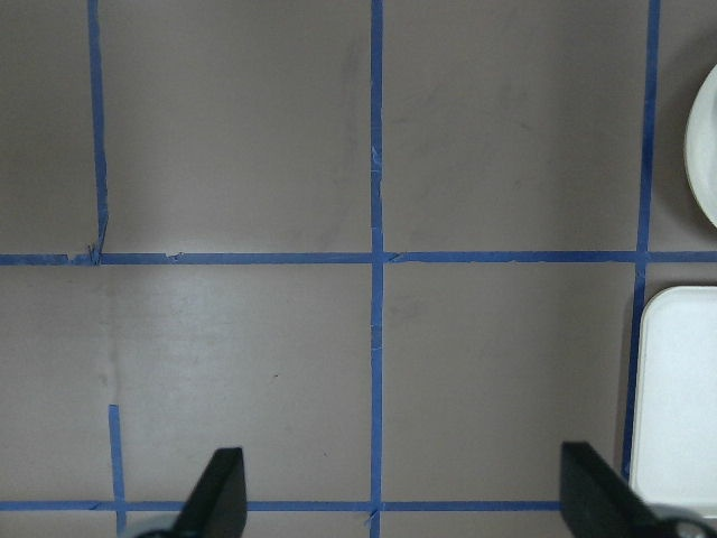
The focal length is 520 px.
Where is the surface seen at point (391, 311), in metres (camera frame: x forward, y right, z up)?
(0.474, 0.028, -0.038)

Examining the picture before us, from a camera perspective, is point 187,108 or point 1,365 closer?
point 187,108

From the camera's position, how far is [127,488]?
1.628 feet

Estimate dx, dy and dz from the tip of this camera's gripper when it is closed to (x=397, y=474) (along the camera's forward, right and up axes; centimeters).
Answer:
(33.3, 2.3, -13.7)

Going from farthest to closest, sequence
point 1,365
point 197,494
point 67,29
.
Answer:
1. point 1,365
2. point 67,29
3. point 197,494

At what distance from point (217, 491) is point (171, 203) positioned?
0.382 metres

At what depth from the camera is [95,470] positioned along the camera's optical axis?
49.4 centimetres

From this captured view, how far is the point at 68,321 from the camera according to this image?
475 millimetres

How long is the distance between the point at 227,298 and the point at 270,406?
0.355 feet

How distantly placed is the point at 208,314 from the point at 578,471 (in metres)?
0.393

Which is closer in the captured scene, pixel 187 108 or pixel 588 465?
pixel 588 465

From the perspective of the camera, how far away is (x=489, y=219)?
463 millimetres

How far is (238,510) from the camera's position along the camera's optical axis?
0.451ft

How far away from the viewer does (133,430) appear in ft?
1.604

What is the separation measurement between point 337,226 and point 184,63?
0.192 metres

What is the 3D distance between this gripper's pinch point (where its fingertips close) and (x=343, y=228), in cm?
32.0

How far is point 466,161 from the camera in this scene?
1.499 feet

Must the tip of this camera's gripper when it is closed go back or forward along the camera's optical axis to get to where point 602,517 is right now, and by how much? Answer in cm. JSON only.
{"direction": "back", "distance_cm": 4.0}

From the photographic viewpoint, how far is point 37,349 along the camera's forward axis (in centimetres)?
47.9

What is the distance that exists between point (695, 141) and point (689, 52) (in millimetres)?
80

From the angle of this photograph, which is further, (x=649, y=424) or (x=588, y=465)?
(x=649, y=424)

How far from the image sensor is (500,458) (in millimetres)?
491

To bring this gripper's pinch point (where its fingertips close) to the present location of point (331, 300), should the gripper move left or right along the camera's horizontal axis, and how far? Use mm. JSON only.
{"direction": "left", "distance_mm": 39}

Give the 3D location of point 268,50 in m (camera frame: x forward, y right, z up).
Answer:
(0.445, -0.079, 0.186)

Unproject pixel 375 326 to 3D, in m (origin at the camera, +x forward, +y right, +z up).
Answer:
(0.476, 0.014, -0.053)

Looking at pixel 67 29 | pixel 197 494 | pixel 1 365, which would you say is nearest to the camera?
pixel 197 494

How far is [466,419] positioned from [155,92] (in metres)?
0.405
